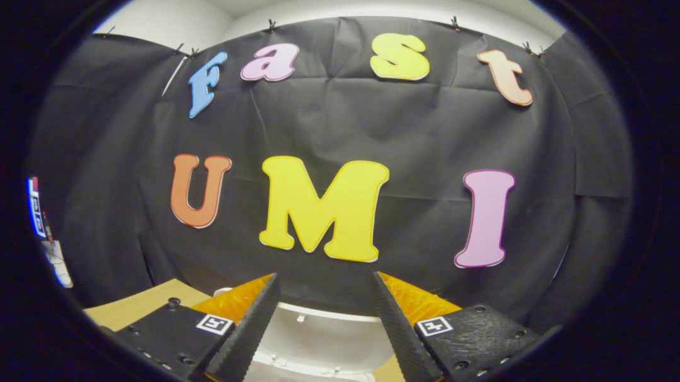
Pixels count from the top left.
Question: Would you say the spot at pixel x=397, y=198 sits under 200 mm away from the camera? Return a boolean.
Answer: False

Question: The spot at pixel x=175, y=246 is further than the spot at pixel x=327, y=265 by how much? In mm, please. Roughly is fine.
Answer: 90 mm.

Question: Determine the additional camera distance of the spot at pixel x=442, y=144 over the spot at pixel x=402, y=323. In mm, please. Roughly is fine.
Answer: 393 mm.

